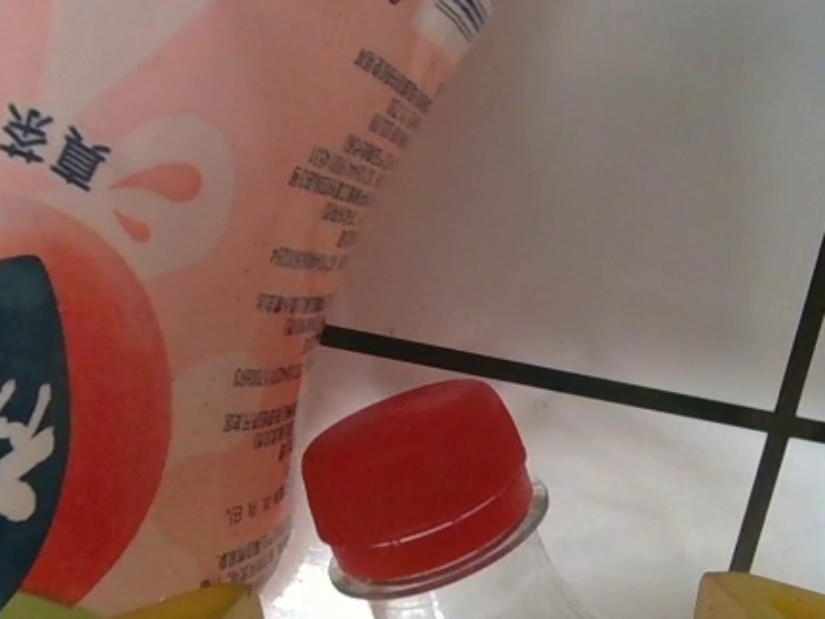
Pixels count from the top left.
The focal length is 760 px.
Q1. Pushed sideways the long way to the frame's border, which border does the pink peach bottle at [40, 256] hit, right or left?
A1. Right.

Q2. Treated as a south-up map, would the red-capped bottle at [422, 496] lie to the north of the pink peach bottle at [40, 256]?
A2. Yes.

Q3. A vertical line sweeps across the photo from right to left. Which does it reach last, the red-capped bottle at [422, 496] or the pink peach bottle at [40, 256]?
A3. The pink peach bottle.

